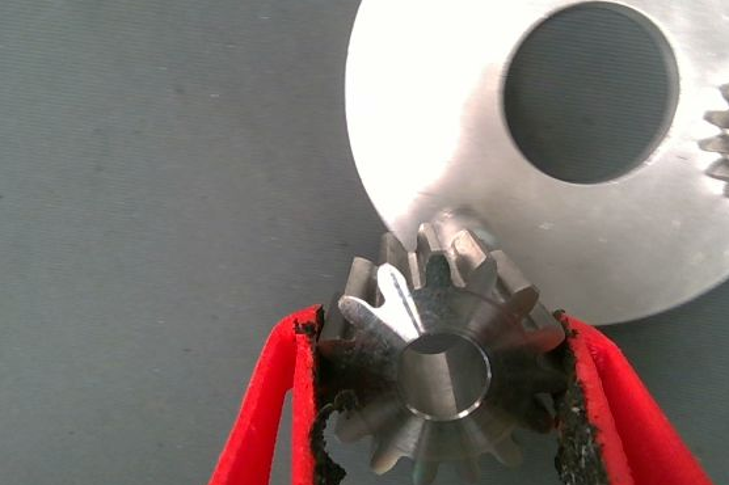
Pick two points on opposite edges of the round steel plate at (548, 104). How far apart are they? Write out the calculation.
Physical size ≈ 11.1 cm
Edges: (346, 104), (724, 104)
Size in pixels = 724 − 346 = 378 px
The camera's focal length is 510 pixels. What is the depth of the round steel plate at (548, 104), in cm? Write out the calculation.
Distance from the camera = focal length × physical size ÷ size in pixels = 510 × 11.1 ÷ 378 = 15.0 cm
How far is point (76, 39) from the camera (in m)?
0.156
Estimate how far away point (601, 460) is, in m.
0.066
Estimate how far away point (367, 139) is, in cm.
15.5
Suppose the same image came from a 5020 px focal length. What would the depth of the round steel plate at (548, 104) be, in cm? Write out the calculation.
Distance from the camera = focal length × physical size ÷ size in pixels = 5020 × 11.1 ÷ 378 = 147.4 cm
